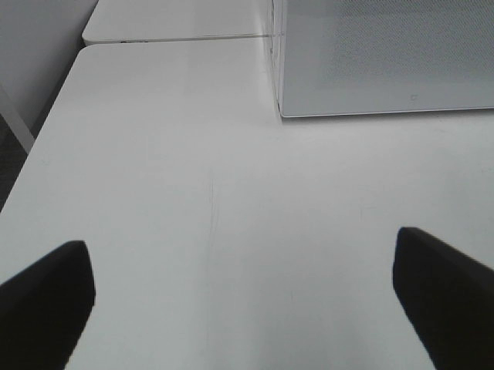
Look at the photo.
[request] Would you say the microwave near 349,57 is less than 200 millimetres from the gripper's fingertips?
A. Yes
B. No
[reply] B
